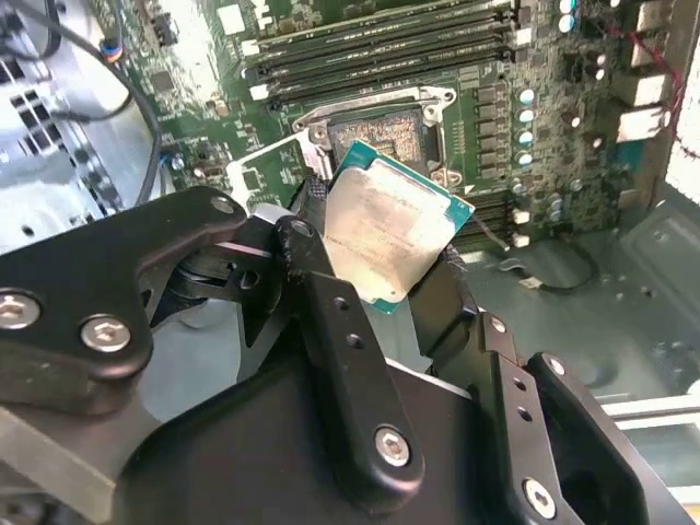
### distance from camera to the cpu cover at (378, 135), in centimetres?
27.5

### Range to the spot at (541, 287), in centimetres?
28.7

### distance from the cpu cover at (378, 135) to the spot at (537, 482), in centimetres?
23.6

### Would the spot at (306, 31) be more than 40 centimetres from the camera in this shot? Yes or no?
No.

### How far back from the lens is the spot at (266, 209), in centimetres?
12.5

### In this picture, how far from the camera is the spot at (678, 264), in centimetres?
22.7

